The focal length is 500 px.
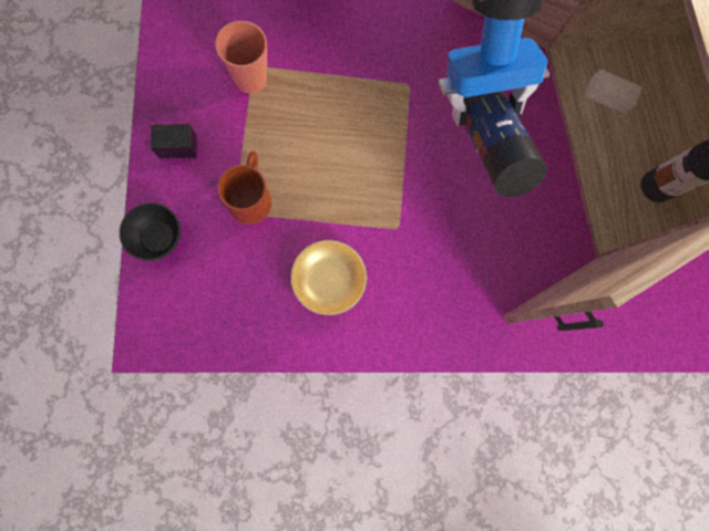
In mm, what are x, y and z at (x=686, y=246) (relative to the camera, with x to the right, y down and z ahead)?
(361, -21, 546)

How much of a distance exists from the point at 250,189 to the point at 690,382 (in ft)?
4.644

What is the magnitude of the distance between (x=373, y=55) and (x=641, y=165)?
0.517 meters

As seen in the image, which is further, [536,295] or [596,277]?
[536,295]

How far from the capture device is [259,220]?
0.836m

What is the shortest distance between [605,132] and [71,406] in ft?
4.757

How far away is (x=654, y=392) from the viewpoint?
1.475 meters

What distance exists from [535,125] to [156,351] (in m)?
0.757

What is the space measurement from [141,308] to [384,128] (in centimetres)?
51.0

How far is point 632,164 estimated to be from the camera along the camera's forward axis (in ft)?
2.924

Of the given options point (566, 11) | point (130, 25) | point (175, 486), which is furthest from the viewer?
point (130, 25)

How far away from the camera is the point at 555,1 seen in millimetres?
827

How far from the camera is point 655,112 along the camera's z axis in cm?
91.2

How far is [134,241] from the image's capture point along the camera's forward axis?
0.812 m

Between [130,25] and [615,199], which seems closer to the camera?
[615,199]

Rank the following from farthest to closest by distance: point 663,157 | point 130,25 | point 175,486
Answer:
1. point 130,25
2. point 175,486
3. point 663,157

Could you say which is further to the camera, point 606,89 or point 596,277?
point 606,89

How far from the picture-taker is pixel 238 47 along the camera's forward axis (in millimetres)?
839

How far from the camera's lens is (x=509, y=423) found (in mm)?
1434

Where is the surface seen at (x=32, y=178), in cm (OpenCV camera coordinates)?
(-94.1, -25.4, 146.8)

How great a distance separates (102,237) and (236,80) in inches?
33.25

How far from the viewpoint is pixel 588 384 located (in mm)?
1466

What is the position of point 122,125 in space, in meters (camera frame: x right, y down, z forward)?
(-0.699, -0.422, 1.512)
